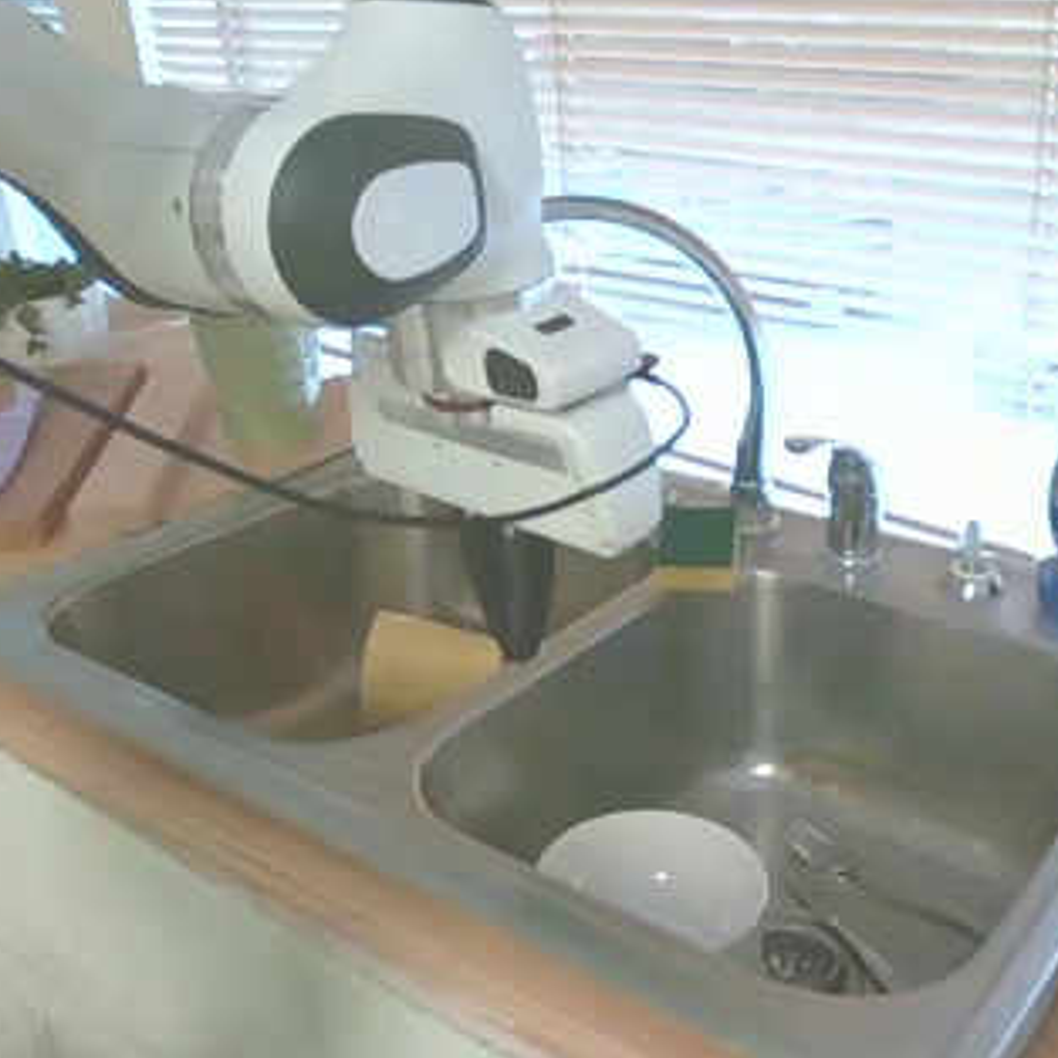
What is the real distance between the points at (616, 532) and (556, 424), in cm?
6.0
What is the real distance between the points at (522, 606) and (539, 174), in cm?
23.0
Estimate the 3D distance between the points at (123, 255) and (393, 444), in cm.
18.5
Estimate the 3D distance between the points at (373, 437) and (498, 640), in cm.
13.2
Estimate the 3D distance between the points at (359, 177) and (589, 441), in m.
0.159
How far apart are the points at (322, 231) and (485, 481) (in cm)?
19.3
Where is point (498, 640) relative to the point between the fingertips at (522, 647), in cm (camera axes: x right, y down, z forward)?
-1.2, -0.4, -0.7
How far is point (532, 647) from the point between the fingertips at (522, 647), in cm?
1.8
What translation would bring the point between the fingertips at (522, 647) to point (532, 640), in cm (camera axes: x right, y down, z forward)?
0.8, -0.5, -1.9
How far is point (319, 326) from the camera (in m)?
0.548
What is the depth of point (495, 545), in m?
0.727
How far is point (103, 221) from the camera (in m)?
0.564
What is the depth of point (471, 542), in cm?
72.6
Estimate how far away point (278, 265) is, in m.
0.520
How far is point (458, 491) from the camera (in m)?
0.702
